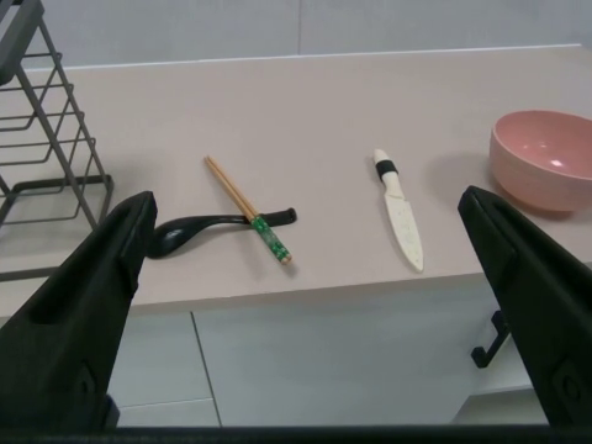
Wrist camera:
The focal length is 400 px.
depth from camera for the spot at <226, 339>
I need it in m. around 0.437 m
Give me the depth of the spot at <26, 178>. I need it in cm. around 50.4 cm
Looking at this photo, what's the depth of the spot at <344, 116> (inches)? around 25.4 in
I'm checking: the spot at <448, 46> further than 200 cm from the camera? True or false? false
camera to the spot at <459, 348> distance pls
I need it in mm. around 525 mm
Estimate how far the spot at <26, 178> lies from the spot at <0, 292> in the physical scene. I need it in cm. around 19.0 cm
